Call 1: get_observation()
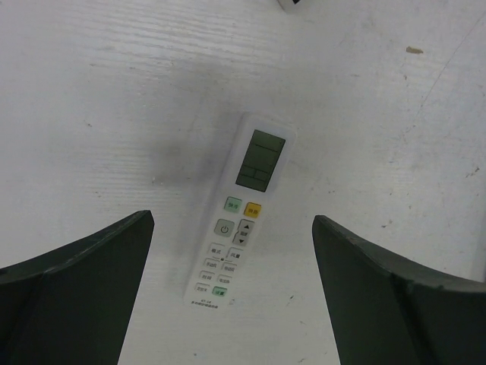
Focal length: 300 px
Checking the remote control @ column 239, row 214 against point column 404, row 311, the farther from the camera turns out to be the remote control @ column 239, row 214.
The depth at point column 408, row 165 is 23.0 centimeters.
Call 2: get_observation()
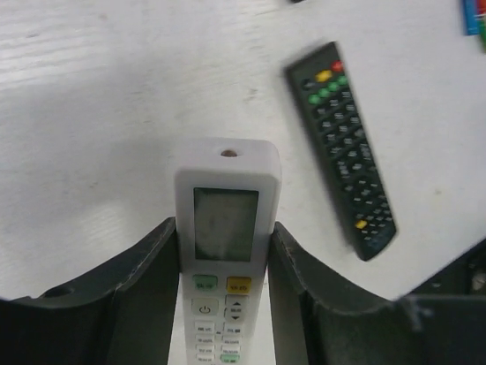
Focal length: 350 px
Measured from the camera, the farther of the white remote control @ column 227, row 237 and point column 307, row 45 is point column 307, row 45.
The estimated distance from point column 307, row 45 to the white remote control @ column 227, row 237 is 18.5 centimeters.
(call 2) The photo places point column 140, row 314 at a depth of 8.0 centimeters.
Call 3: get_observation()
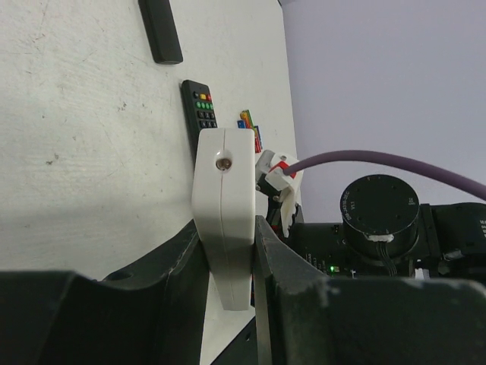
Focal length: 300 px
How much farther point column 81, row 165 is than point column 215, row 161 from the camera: 10.4 centimeters.
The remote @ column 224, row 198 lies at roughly 9.5 centimeters from the camera.
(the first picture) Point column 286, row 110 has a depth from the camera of 20.3 centimeters.
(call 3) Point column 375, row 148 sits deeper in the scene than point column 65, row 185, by 57.3 centimeters.
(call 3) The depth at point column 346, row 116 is 79.4 centimeters.
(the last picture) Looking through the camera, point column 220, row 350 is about 35.1 centimeters away.
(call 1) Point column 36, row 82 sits 17.7 centimeters from the camera.
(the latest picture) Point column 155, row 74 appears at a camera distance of 28.8 centimeters.
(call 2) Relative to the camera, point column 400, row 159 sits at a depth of 33.9 centimeters.
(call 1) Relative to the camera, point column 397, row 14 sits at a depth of 19.1 centimeters.
